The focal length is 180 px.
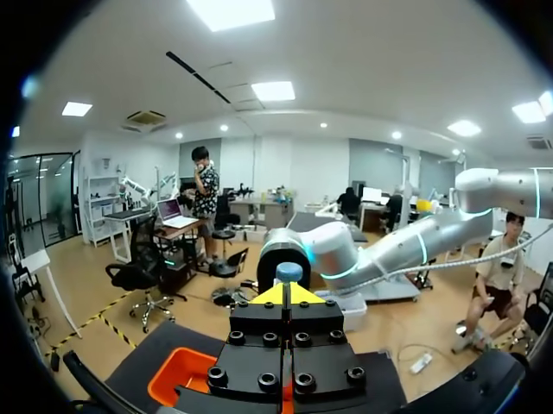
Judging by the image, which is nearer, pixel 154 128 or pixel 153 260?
pixel 153 260

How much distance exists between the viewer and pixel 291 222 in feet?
6.32

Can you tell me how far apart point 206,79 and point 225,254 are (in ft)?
8.03

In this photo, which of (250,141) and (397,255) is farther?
(250,141)

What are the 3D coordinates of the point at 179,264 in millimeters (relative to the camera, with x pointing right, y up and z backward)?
(-1406, -646, -2087)

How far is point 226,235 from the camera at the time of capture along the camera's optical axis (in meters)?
2.25

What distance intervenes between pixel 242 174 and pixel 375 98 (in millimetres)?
3986

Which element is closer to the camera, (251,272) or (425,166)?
(251,272)

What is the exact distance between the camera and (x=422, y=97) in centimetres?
171.2

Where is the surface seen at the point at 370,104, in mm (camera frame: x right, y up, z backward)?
(1471, 1926, -2499)

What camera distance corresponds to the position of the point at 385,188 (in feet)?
15.31

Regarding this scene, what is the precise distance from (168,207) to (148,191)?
0.64 meters

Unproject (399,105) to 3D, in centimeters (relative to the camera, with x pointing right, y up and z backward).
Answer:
(192.7, 186.1, -222.5)

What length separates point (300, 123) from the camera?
3.76 meters

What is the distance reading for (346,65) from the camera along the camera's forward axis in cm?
153.2

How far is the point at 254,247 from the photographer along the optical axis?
3.28m

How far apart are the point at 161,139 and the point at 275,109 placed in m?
3.54

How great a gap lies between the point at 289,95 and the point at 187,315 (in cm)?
320.4

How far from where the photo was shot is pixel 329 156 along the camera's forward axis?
15.424 feet

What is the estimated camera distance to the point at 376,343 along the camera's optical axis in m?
1.08

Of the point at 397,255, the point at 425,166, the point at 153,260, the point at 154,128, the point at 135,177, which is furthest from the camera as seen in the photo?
the point at 425,166

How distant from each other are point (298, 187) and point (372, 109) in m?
2.81

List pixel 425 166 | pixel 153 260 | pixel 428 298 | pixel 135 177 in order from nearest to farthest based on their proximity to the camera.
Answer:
pixel 153 260, pixel 428 298, pixel 135 177, pixel 425 166
